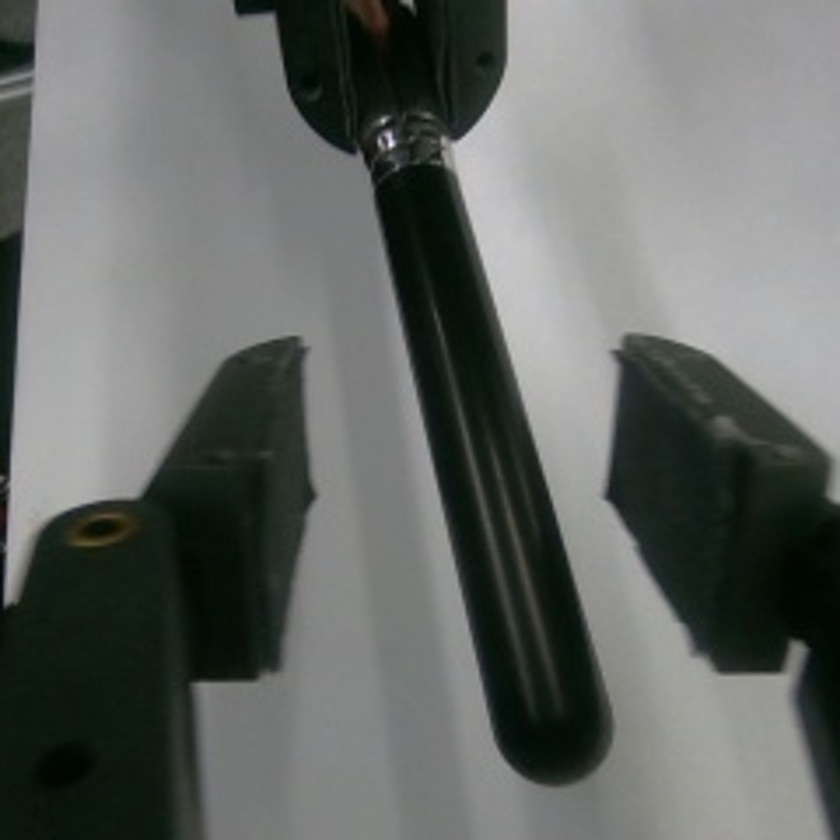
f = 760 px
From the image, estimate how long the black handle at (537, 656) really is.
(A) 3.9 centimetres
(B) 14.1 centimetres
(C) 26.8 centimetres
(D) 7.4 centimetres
(D) 7.4 centimetres

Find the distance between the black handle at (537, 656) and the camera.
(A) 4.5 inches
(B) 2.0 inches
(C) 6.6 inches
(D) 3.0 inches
(D) 3.0 inches

